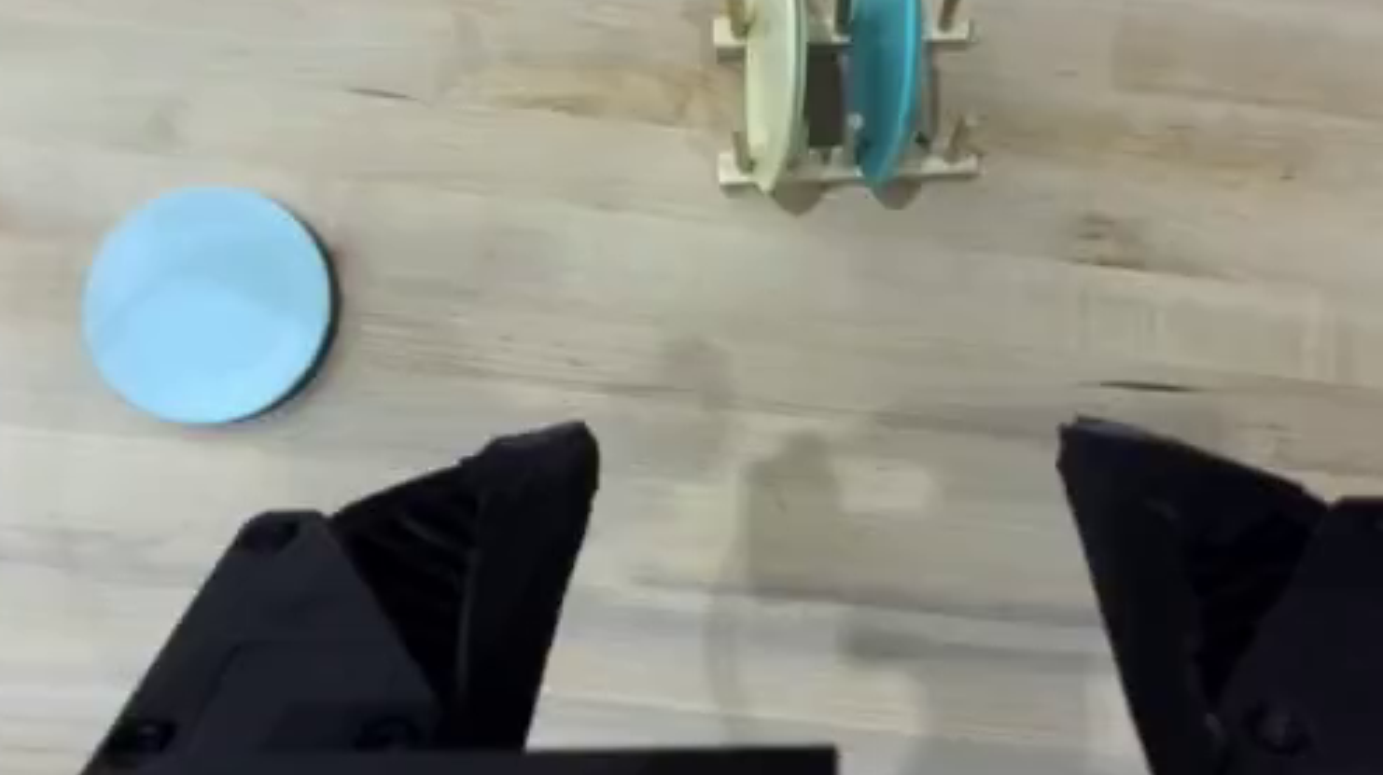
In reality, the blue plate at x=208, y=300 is 119 mm wide.
